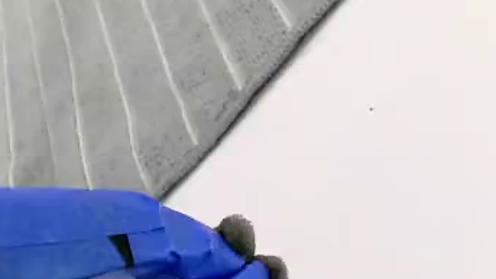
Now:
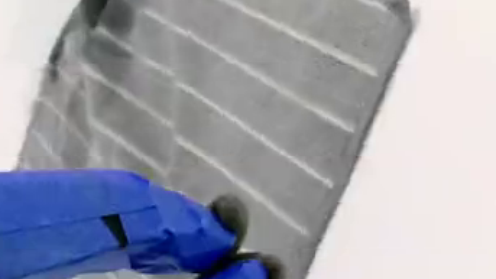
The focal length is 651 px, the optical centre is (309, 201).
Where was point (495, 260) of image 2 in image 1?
[326, 190]
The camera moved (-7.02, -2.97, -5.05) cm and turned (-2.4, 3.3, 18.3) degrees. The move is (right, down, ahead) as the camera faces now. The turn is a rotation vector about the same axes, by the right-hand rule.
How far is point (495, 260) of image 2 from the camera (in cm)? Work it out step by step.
Match in image 1: (326, 190)
Lens distortion: small
With the camera's turn undone = (326, 190) rotated by (2.4, -3.3, -18.3) degrees = (280, 164)
Disparity in x = 280 - 495 = -215 px
Pixels from centre = 280 - 309 = -29 px
Depth = (focal length · move right - pixels from centre · move ahead) / disparity = (651 · (-7.02) - (-29) · (-5.05)) / (-215) = (-4570.02 - 146.45) / (-215) = -4716.47 / (-215) = 21.9 cm
